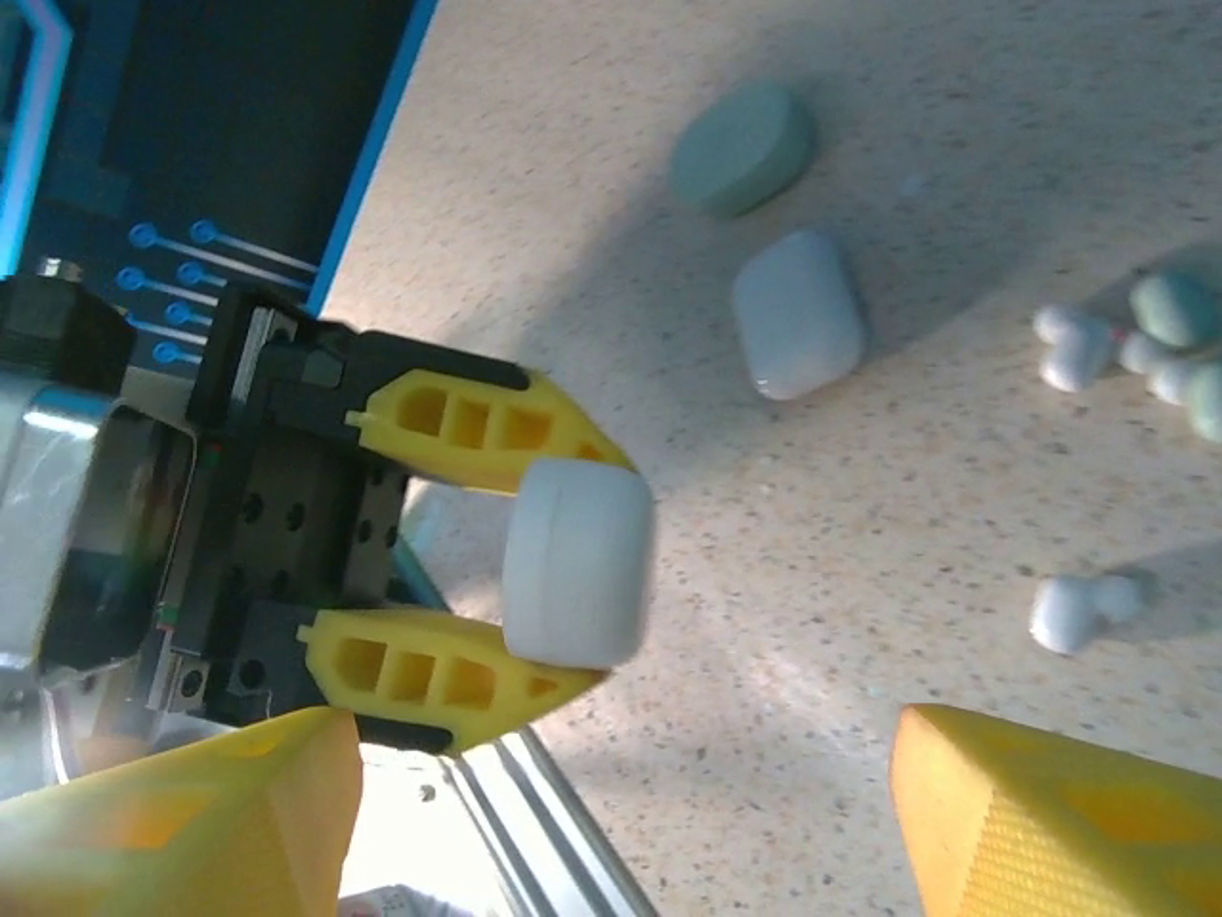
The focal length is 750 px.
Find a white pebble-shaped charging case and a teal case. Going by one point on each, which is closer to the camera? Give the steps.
White pebble-shaped charging case: pixel (579, 564), depth ≈ 14.2 cm
Teal case: pixel (745, 148), depth ≈ 28.8 cm
Compare the depths: 14.2 < 28.8
Answer: white pebble-shaped charging case
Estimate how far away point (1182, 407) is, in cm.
19.7
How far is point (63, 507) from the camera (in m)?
0.098
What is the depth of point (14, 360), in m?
0.107
